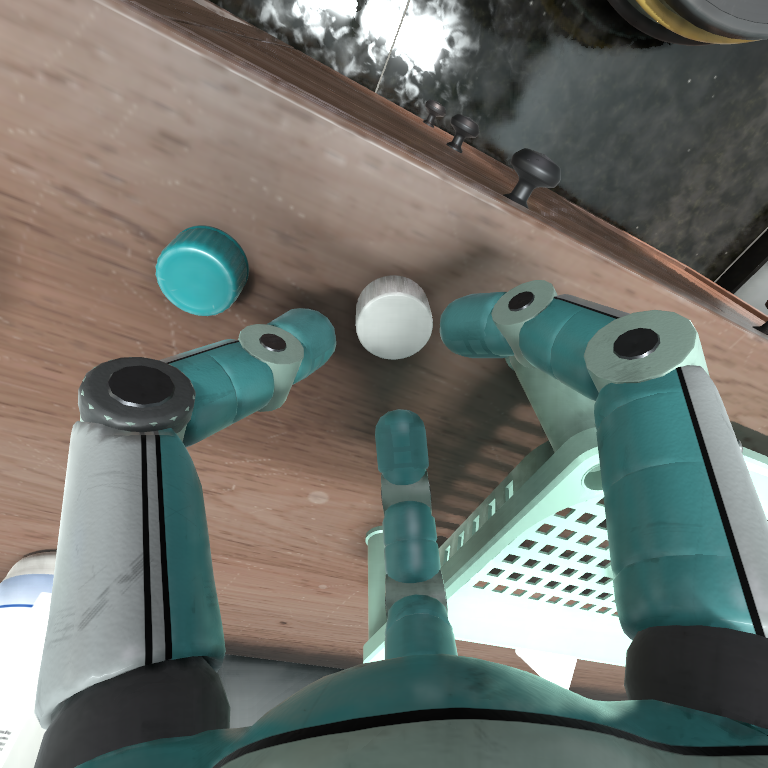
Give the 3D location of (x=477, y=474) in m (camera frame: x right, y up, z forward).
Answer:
(0.052, -0.051, 0.234)

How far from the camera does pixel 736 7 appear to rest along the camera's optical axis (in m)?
0.537

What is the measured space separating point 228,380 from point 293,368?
1.8 centimetres

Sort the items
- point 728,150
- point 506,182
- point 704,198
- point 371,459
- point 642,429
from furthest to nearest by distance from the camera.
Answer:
1. point 704,198
2. point 728,150
3. point 506,182
4. point 371,459
5. point 642,429

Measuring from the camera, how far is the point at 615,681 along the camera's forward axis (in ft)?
1.481

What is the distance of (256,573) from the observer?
0.946 feet

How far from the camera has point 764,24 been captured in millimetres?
549

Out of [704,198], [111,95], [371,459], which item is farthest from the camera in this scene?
[704,198]

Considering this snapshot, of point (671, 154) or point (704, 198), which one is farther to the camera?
point (704, 198)

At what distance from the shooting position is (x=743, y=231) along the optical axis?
96.9 cm

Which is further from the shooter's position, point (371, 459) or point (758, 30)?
point (758, 30)

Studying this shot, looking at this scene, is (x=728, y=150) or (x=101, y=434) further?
(x=728, y=150)

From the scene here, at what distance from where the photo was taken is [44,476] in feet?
0.725

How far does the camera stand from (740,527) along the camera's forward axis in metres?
0.049

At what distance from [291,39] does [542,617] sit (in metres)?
0.922

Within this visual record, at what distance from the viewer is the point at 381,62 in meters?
0.754

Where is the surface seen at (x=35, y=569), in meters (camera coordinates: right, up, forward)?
(-0.208, -0.111, 0.249)

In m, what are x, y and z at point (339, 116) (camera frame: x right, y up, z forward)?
(-0.014, 0.083, 0.130)

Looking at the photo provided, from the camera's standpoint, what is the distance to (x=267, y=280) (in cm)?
16.0

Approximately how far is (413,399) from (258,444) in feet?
0.272

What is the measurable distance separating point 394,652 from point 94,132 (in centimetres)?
17.4

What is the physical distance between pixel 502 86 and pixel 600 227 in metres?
0.423

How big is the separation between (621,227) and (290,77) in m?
0.918
